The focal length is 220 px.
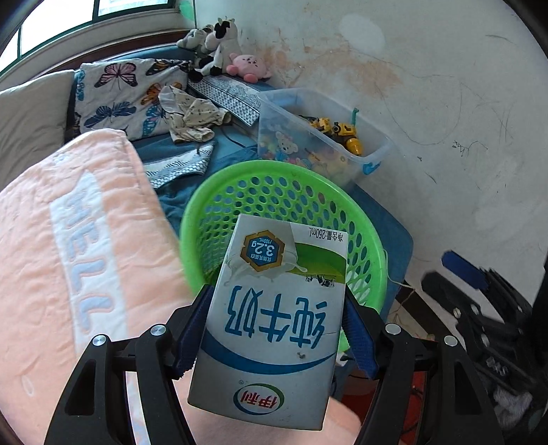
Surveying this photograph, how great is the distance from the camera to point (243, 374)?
7.5 centimetres

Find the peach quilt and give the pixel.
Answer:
(63, 274)

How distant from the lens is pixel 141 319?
0.527 ft

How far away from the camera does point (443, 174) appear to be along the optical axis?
587 mm

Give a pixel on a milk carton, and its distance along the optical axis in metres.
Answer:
(274, 320), 0.089 metres

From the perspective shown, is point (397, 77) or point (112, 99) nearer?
point (397, 77)

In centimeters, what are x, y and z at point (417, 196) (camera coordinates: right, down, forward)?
(55.3, -10.8, 69.9)

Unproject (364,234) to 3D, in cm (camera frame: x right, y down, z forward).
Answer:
(13.8, 1.8, 31.2)

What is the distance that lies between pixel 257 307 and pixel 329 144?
0.53m

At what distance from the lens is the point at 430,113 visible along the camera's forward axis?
20.43 inches

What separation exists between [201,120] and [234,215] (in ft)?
2.27

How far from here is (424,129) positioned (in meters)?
0.57

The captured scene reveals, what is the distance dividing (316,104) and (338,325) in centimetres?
91.4

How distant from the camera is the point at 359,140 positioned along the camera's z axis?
749 millimetres

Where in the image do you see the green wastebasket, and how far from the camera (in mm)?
(200, 218), 232 mm

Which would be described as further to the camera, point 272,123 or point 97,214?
point 272,123

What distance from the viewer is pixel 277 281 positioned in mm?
100

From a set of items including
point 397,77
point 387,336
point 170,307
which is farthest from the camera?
point 397,77

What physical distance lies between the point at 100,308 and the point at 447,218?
3.196 feet

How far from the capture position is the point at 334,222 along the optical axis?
1.155ft
